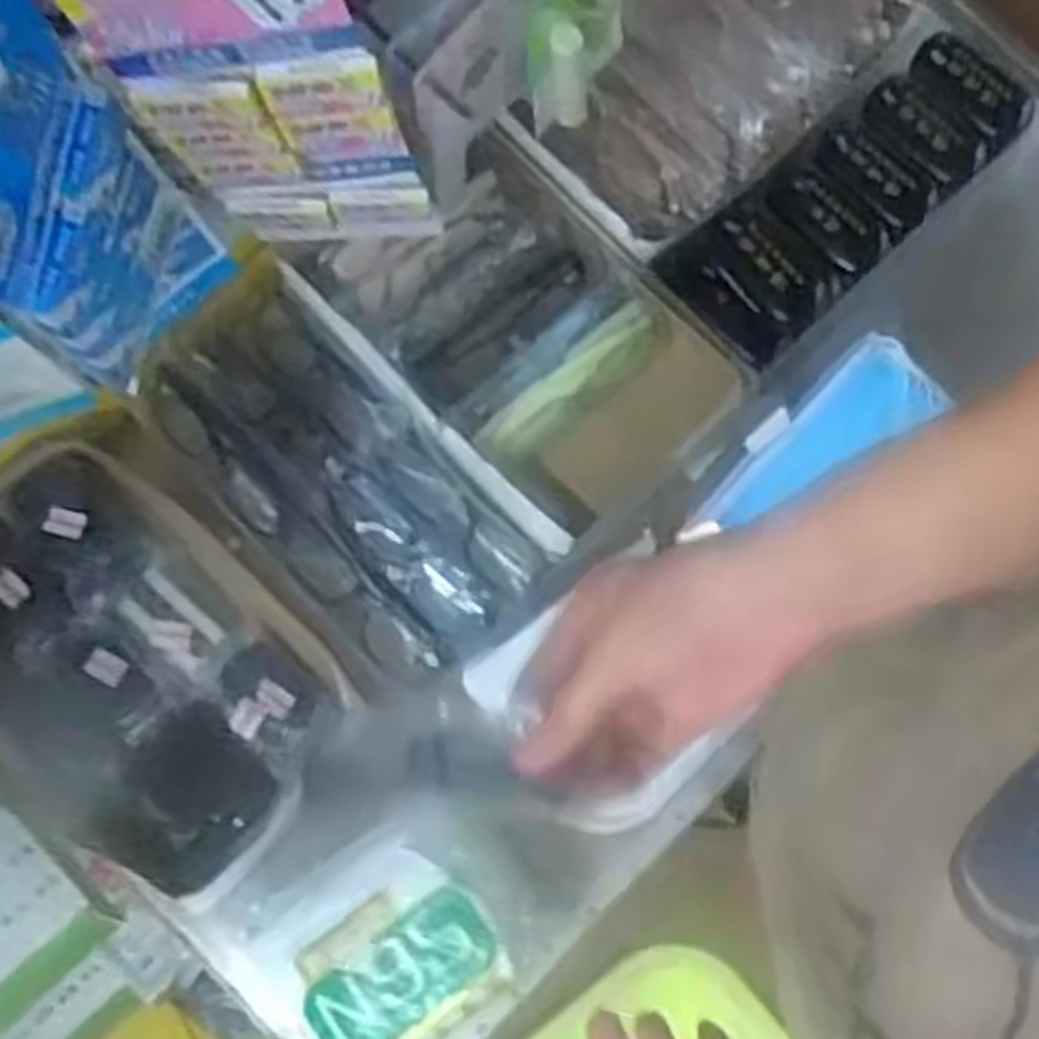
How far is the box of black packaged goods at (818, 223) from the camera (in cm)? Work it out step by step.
Edges: (697, 322), (989, 54)
Actual size ≈ 25.2 cm
Size in pixels = √((989 − 697)² + (322 − 54)²) = 396 px
Focal length ≈ 1220 px
Depth = focal length × actual size / size in pixels = 1220 × 25.2 / 396 = 77.6 cm
